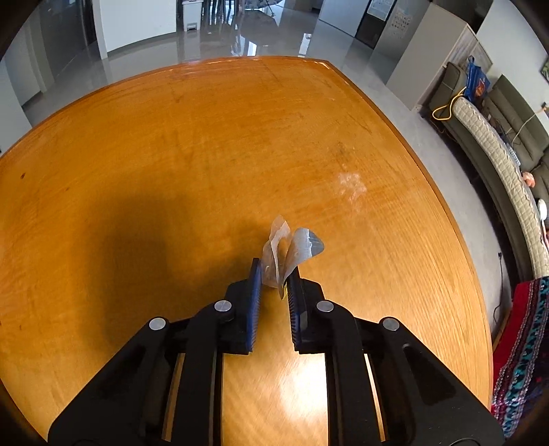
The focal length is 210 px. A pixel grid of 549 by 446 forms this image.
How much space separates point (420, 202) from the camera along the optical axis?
18.9cm

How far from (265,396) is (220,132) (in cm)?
20.6

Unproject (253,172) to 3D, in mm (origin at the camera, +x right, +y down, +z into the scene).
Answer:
(-17, -38, 162)

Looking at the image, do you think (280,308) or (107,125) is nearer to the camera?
(280,308)

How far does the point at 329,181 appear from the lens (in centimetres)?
17.2

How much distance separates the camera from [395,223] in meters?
0.169

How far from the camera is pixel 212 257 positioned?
5.08 inches

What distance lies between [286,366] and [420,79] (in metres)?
1.713

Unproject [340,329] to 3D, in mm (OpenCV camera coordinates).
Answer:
(22, 37, 64)

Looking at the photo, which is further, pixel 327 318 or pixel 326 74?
pixel 326 74

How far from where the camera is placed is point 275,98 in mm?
212

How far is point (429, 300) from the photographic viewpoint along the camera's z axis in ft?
0.465

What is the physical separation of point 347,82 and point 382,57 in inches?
108.68

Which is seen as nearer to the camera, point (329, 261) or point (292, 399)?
point (292, 399)

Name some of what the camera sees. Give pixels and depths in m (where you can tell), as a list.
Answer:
- wooden table (206, 144): 0.166 m
- crumpled wrapper (292, 249)

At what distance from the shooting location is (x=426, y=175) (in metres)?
0.210

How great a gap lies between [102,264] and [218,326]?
0.110 meters

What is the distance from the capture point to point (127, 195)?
13.5cm
